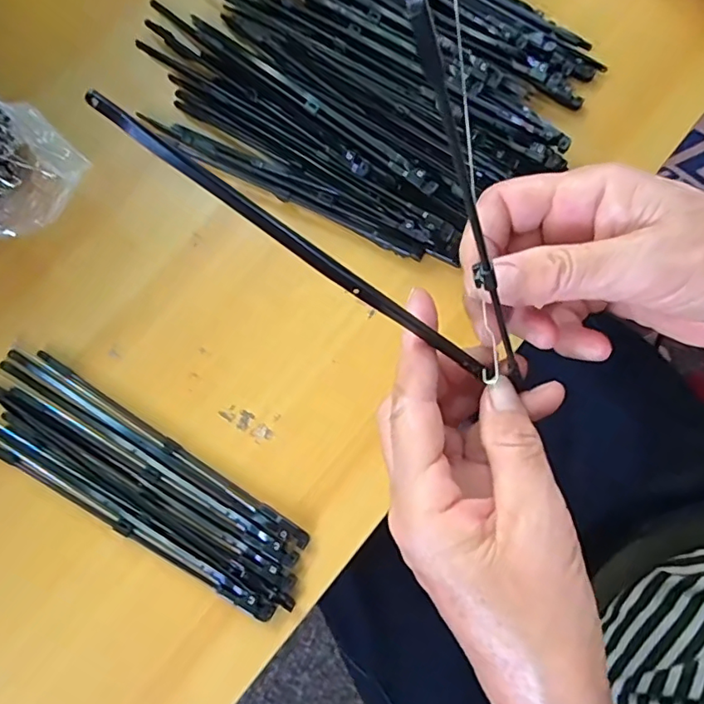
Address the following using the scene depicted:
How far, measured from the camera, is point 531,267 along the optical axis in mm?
201

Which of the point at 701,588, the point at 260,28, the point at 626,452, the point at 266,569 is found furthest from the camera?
the point at 626,452

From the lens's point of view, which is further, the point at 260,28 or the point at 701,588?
the point at 260,28

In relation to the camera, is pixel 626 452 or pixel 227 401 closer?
pixel 227 401

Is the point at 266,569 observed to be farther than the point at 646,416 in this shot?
No

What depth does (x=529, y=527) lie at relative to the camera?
0.579 ft

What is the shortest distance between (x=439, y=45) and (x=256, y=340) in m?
0.20

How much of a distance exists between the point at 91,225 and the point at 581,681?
12.21 inches

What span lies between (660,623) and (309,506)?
0.20m

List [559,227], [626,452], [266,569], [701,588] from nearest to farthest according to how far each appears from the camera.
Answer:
[559,227] < [266,569] < [701,588] < [626,452]

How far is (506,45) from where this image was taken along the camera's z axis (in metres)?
0.31

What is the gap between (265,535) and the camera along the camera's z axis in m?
0.26

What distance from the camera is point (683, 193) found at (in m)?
0.19

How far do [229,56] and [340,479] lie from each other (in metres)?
0.26

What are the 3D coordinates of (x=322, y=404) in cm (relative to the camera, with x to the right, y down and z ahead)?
(-1.6, 2.8, 28.6)

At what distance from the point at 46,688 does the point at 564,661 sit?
242 millimetres

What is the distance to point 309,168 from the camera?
29.9cm

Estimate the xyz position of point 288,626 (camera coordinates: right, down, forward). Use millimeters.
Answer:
(-31, 133, 259)

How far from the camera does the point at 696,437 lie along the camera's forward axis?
0.37 meters

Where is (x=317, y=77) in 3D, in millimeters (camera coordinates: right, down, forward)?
(-20, -159, 308)

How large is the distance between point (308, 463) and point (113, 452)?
101mm

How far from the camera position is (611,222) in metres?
0.20

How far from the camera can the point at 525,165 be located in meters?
0.29
